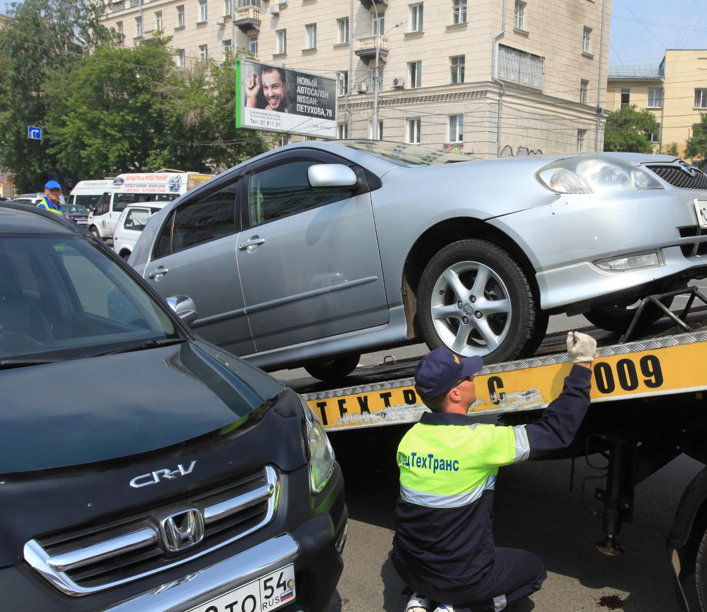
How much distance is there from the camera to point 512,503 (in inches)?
160

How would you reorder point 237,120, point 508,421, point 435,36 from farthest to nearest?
point 435,36 → point 237,120 → point 508,421

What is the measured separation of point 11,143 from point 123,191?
2701 centimetres

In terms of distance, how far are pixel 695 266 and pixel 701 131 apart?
56079 millimetres

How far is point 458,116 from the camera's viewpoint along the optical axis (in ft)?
116

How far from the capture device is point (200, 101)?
38.0 m

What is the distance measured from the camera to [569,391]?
8.85ft

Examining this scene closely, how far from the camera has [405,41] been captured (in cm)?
3706

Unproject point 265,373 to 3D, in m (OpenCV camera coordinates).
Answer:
(-0.36, 0.28, 2.91)

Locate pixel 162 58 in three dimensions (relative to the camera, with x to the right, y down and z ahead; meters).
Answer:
(-10.46, -13.56, 39.34)

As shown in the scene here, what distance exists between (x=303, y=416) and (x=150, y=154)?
3991cm

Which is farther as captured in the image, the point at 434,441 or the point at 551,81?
the point at 551,81

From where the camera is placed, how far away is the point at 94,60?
39625mm

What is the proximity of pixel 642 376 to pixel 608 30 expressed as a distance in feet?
148

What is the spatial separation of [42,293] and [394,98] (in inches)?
1427

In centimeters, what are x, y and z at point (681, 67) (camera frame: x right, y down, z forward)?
(2675, -1947, 5866)

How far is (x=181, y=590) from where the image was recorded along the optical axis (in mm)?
1886

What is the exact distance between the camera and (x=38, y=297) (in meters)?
3.01

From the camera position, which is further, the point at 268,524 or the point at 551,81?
the point at 551,81

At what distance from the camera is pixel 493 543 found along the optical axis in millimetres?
3062

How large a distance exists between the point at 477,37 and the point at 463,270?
3390cm

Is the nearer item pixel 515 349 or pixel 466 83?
pixel 515 349

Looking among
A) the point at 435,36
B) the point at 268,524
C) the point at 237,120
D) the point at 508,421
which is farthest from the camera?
the point at 435,36
